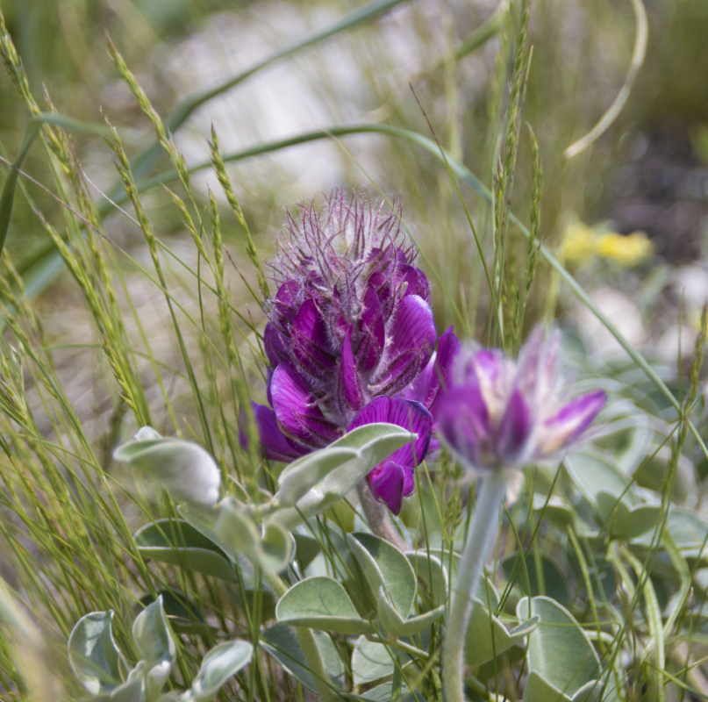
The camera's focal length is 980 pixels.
How long is the purple petal at pixel 406,452 in actual size? A rough figure will do.
0.02 meters

How long is the silvery green leaf at pixel 336,470 in actual size? A rough figure will do.
0.03 meters

Would the wildflower plant at pixel 353,338 make it through a 0.06 meters-wide passage?
yep

Which of the two, the silvery green leaf at pixel 336,470 or the curved grass blade at pixel 460,172, is further from the camera?
the curved grass blade

